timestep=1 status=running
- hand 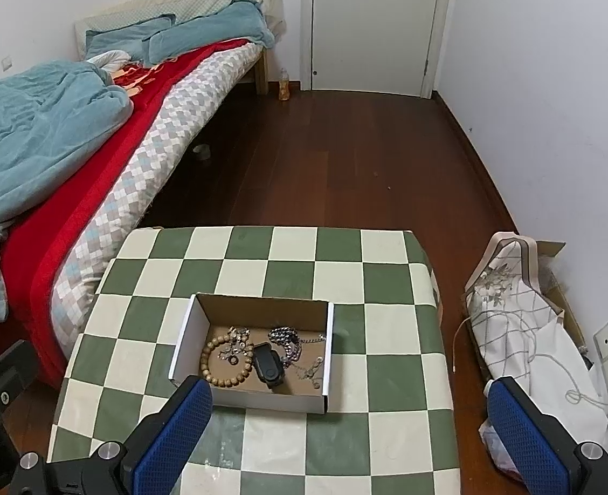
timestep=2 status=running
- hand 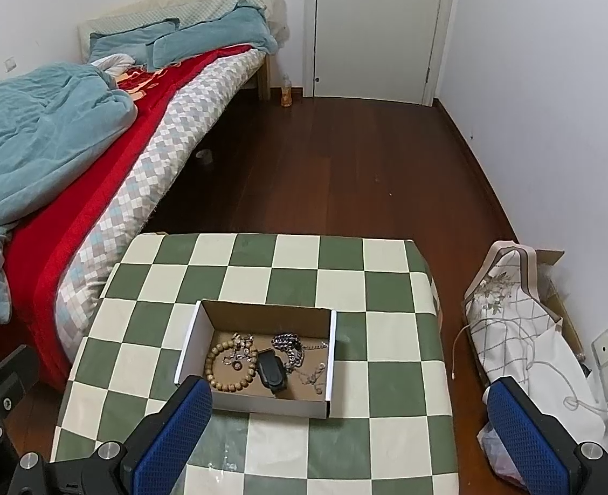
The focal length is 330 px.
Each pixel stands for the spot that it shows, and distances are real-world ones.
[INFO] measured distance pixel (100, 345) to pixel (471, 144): 180.2 centimeters.
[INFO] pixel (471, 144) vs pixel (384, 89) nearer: Pixel (471, 144).
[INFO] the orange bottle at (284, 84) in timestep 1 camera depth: 209.0 centimeters.
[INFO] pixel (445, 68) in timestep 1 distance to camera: 185.5 centimeters.
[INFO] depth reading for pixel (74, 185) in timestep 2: 68.9 centimeters.
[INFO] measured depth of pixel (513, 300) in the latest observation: 76.2 centimeters.
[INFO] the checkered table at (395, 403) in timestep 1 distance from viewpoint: 36.7 centimeters.
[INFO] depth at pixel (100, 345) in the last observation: 44.7 centimeters.
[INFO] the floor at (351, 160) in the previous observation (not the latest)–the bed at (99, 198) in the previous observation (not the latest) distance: 118.1 centimeters.
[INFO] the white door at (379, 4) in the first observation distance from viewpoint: 169.1 centimeters.
